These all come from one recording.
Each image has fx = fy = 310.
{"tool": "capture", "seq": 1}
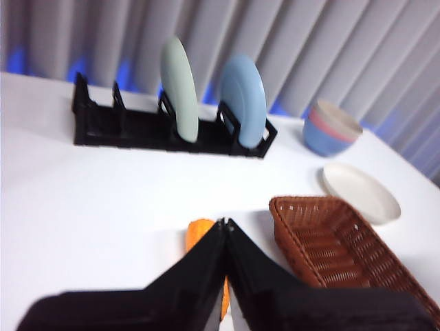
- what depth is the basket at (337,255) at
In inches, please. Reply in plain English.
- The camera is 20.7 inches from the basket at (337,255).
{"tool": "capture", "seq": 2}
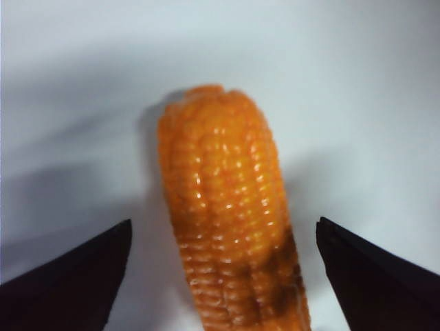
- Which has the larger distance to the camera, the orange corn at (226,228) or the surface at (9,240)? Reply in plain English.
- Looks like the surface at (9,240).
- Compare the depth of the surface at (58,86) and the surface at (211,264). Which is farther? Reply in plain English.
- Farther: the surface at (58,86)
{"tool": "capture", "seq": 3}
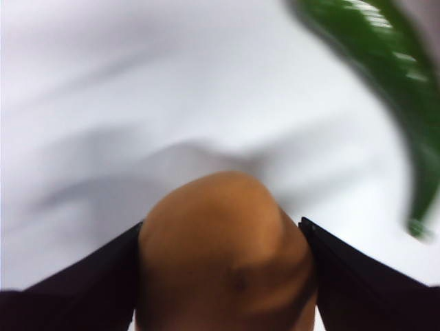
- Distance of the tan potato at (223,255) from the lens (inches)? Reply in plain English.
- Roughly 3.5 inches.
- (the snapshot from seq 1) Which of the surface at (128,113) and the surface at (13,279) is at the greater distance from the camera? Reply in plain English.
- The farther one is the surface at (128,113).
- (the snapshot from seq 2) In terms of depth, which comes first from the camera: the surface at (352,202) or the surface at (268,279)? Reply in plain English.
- That's the surface at (268,279).
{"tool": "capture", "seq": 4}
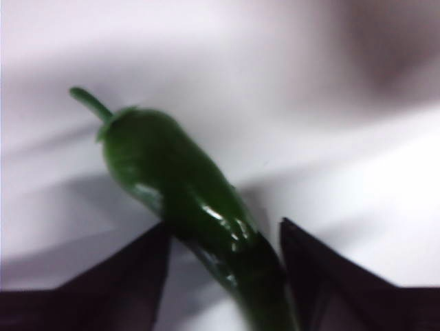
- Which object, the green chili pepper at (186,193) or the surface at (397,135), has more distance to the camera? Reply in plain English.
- That would be the surface at (397,135).
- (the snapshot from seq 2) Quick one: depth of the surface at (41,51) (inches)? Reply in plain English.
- Maybe 6.4 inches.
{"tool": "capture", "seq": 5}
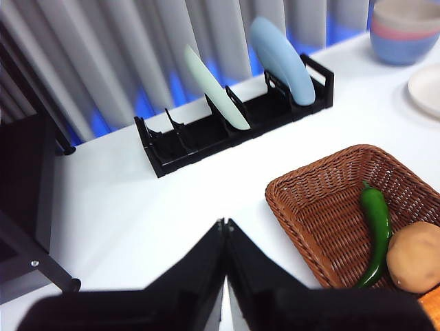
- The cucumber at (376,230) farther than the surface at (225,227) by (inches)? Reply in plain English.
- 12.1 inches behind.
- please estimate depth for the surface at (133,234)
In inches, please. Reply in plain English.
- 21.0 inches or so.
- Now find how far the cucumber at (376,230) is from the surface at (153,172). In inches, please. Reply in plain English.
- The distance is about 16.5 inches.
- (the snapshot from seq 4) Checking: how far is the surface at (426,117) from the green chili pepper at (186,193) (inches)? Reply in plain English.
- They're about 5.1 inches apart.
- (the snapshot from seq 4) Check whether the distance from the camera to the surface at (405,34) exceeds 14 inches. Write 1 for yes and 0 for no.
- 0
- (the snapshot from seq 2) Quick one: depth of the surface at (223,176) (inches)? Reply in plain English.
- It's 4.7 inches away.
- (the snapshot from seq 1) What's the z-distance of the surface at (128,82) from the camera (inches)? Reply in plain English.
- Depth: 30.0 inches.
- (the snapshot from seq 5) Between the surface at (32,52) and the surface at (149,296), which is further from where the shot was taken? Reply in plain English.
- My answer is the surface at (32,52).
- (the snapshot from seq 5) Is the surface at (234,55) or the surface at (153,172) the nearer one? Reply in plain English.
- The surface at (153,172), I think.
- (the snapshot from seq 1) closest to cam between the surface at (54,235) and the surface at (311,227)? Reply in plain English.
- Going with the surface at (54,235).
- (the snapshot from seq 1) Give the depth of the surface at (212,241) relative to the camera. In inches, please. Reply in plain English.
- 4.2 inches.
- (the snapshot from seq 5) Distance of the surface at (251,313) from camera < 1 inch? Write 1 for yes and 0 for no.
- 0
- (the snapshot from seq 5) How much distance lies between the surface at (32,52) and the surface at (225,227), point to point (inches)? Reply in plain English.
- I get 26.9 inches.
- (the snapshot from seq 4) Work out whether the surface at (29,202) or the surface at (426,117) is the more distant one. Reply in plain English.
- Farther: the surface at (426,117)
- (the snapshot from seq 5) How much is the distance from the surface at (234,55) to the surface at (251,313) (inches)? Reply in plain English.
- Best guess: 30.7 inches.
